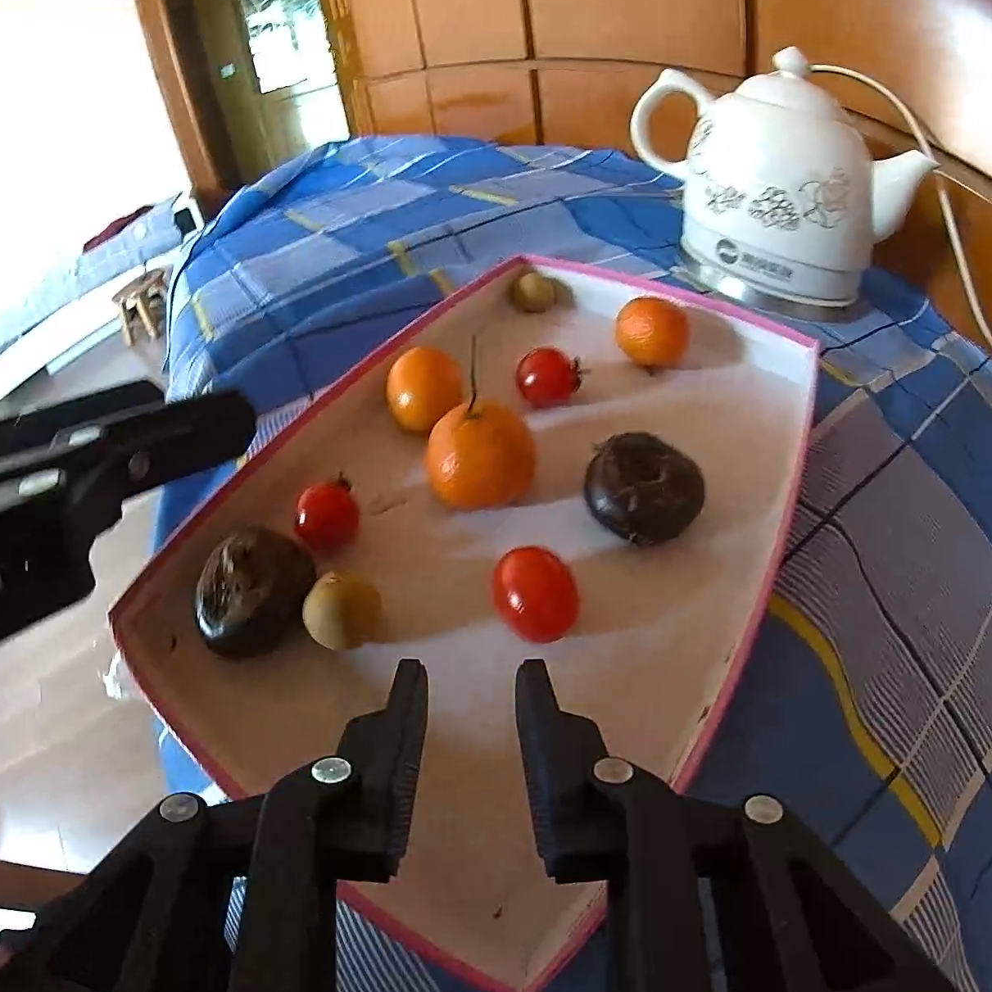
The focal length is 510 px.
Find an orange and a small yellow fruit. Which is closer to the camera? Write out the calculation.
Orange: at (651, 332), depth ≈ 21.9 cm
Small yellow fruit: at (341, 609), depth ≈ 15.1 cm
Depths: 15.1 < 21.9
Closer: small yellow fruit
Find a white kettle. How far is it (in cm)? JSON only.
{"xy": [788, 202], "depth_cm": 21.2}
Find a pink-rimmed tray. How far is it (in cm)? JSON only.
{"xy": [655, 650], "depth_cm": 15.5}
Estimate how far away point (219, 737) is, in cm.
15.0
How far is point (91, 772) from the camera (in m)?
0.661
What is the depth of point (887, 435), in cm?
19.7
